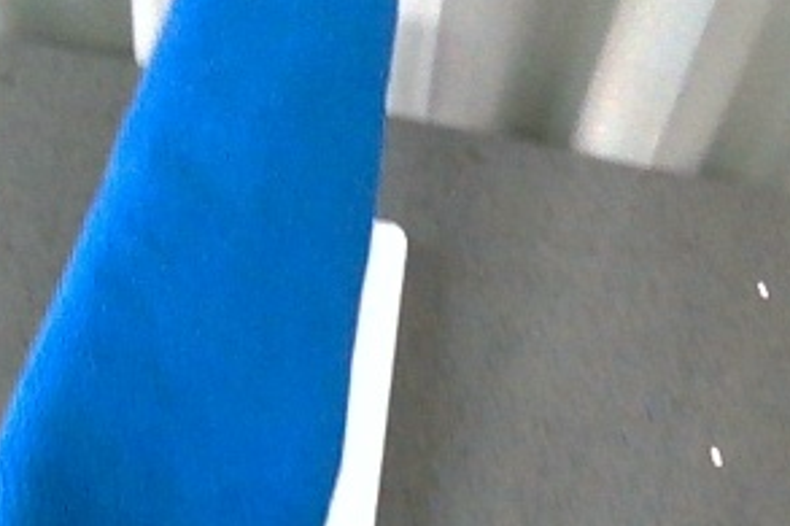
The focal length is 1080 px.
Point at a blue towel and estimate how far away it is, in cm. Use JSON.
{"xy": [173, 424], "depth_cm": 28.7}
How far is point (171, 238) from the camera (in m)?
0.320
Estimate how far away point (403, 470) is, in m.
0.492
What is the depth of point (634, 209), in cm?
66.7
